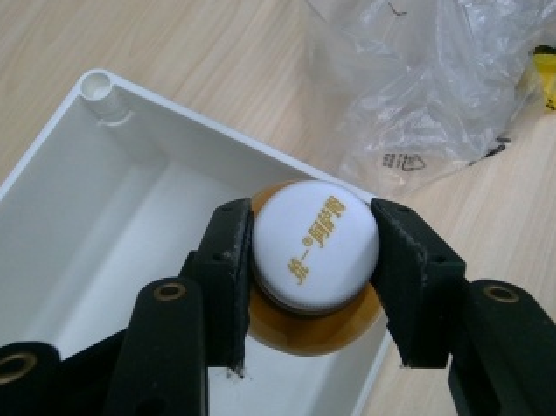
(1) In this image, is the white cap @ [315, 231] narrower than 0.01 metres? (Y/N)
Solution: N
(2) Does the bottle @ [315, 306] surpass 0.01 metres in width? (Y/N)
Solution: Y
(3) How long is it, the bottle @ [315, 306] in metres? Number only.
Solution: 0.045
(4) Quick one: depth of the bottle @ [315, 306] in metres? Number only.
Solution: 0.087
